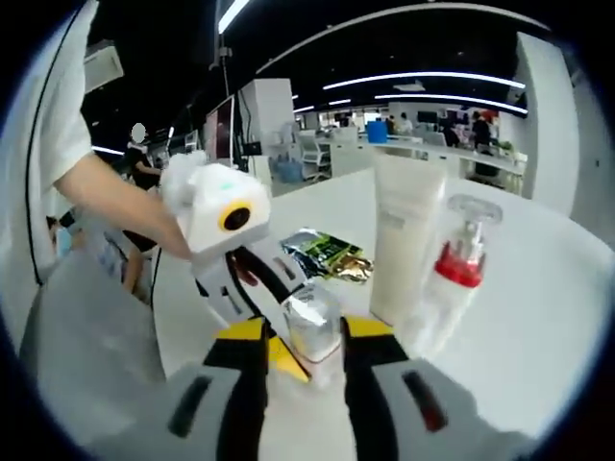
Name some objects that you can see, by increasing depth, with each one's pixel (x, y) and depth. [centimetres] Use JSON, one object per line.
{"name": "white squeeze tube", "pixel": [456, 276], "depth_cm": 10.1}
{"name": "white squeeze tube", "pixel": [410, 192], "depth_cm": 12.1}
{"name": "green snack packet", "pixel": [317, 253], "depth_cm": 35.5}
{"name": "computer monitor", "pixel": [220, 122], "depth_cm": 60.7}
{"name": "blue bin", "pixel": [377, 131], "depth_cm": 250.3}
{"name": "white office chair", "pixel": [435, 138], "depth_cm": 259.0}
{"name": "white office chair", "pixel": [315, 157], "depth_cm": 328.0}
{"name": "computer monitor", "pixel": [431, 117], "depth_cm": 355.7}
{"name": "blue bin", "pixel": [289, 172], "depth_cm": 359.4}

